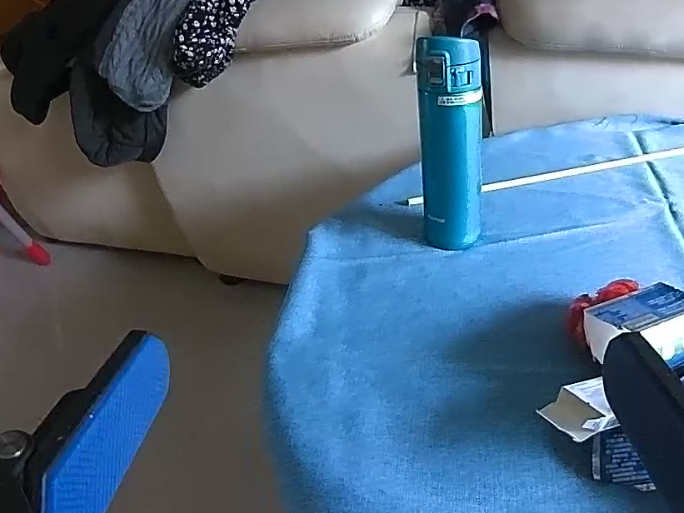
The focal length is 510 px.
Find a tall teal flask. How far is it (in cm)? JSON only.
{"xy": [446, 62], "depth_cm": 45.2}
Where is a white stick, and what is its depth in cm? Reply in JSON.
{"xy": [556, 175], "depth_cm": 67.7}
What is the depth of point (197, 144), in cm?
109.3
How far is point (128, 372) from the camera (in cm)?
9.2
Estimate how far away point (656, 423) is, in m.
0.081
